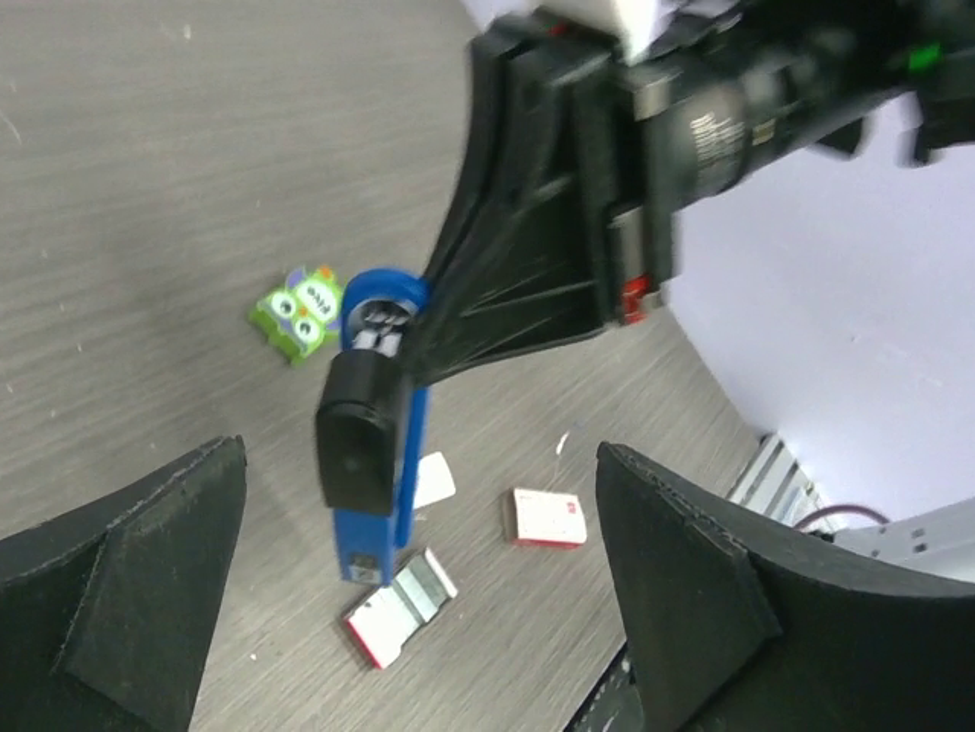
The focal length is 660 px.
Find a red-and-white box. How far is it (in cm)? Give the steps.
Pixel: (549, 511)
Edges: (549, 493), (549, 546)
Apparent size = 546 - 493 = 53 px
Physical size ~ 4.0 cm
Depth = focal length * physical size / apparent size = 660 * 4.0 / 53 = 49.8 cm
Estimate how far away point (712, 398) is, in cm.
73.1
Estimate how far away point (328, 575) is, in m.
0.403
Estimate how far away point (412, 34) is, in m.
0.696
